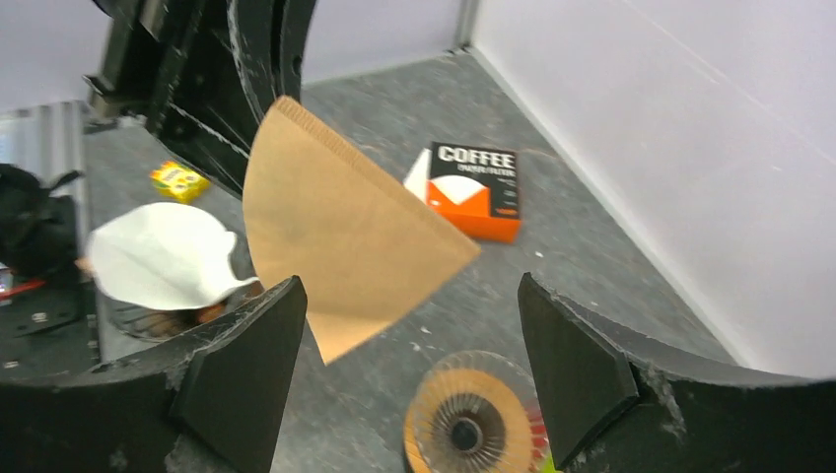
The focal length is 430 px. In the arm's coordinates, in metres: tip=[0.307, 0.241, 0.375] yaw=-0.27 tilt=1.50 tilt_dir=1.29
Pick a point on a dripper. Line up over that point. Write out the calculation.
Dripper: at (468, 425)
Where the gripper would land: (378, 451)
Gap right in the picture ≈ 0.068 m
Gap up in the picture ≈ 0.000 m
Picture right, in the arm's axes = (cos(yaw), sin(yaw)) = (cos(-0.27), sin(-0.27)) = (0.964, -0.267)
Picture up, in the arm's axes = (-sin(yaw), cos(yaw)) = (0.267, 0.964)
Move = gap right · picture right + gap up · picture up = 0.068 · (0.964, -0.267) + 0.000 · (0.267, 0.964) = (0.066, -0.018) m
Target = tip + move = (0.307, 0.241) + (0.066, -0.018) = (0.373, 0.223) m
Distance to move = √(0.066² + (-0.018)²) = 0.068 m
Lined up before moving (within 0.02 m)? 0.068 ≥ 0.02, so no
